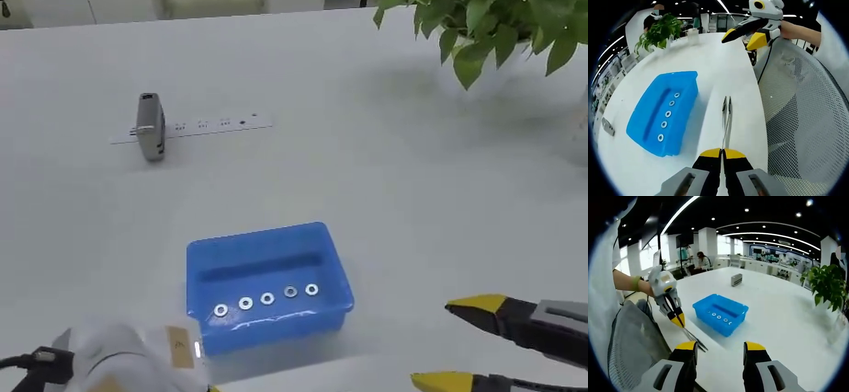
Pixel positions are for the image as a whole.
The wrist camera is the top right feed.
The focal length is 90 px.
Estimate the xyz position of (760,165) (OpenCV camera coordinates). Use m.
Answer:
(0.062, 0.098, 0.109)

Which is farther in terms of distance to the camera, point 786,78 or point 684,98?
point 786,78

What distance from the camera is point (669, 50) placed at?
518mm

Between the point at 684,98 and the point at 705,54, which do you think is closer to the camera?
the point at 684,98

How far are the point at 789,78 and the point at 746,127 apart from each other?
16.3 centimetres

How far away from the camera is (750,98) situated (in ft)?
0.634

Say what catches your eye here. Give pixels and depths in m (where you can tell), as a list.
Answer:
- grey mesh chair (800, 102)
- tweezers (726, 118): 0.161 m

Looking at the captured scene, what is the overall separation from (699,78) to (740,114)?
0.534 feet

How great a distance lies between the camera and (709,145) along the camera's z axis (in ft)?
0.432

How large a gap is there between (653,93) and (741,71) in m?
0.265

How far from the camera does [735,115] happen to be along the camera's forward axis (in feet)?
0.543

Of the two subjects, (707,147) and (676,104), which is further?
(676,104)

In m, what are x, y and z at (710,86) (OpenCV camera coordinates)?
(-0.034, -0.051, 0.214)

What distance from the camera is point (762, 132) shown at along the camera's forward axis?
14.4 centimetres

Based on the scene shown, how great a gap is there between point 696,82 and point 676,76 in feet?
0.174

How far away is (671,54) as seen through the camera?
41.8 cm

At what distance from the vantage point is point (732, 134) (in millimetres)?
144

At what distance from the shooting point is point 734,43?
1.682 feet
